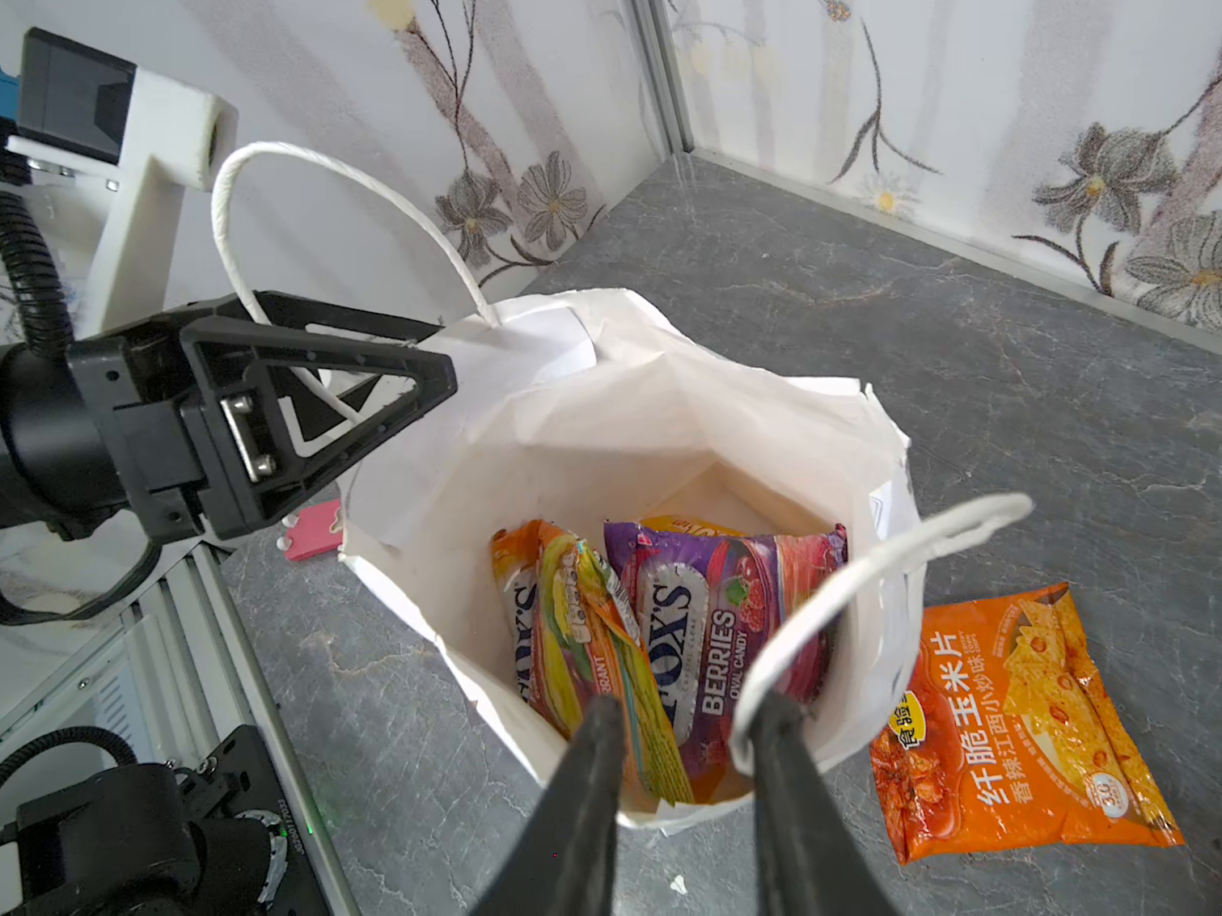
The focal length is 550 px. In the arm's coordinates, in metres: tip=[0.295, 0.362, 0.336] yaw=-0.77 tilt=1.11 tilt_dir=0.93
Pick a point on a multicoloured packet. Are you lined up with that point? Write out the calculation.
Multicoloured packet: pixel (572, 621)
Going straight down, the gripper lands at: (803, 808)
Gap right in the image ≈ -0.083 m
Gap up in the image ≈ 0.061 m
Image right, in the arm's axes = (cos(yaw), sin(yaw)) = (cos(-0.77), sin(-0.77)) = (0.718, -0.696)
Image up, in the arm's axes = (-sin(yaw), cos(yaw)) = (0.696, 0.718)
Move = gap right · image right + gap up · image up = -0.083 · (0.718, -0.696) + 0.061 · (0.696, 0.718) = (-0.017, 0.102) m
Target = tip + move = (0.295, 0.362) + (-0.017, 0.102) = (0.278, 0.464) m
Distance to move = √((-0.017)² + 0.102²) = 0.103 m
Lined up (within 0.02 m)? 0.103 ≥ 0.02, so no
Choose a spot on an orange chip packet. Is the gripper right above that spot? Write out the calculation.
Orange chip packet: pixel (1009, 762)
Going straight down, the gripper lands at: (803, 808)
Gap right in the image ≈ 0.121 m
Gap up in the image ≈ 0.019 m
Image right, in the arm's axes = (cos(yaw), sin(yaw)) = (cos(-0.77), sin(-0.77)) = (0.718, -0.696)
Image up, in the arm's axes = (-sin(yaw), cos(yaw)) = (0.696, 0.718)
Move = gap right · image right + gap up · image up = 0.121 · (0.718, -0.696) + 0.019 · (0.696, 0.718) = (0.100, -0.071) m
Target = tip + move = (0.295, 0.362) + (0.100, -0.071) = (0.395, 0.291) m
Distance to move = √(0.100² + (-0.071)²) = 0.123 m
Lined up (within 0.02 m)? 0.123 ≥ 0.02, so no
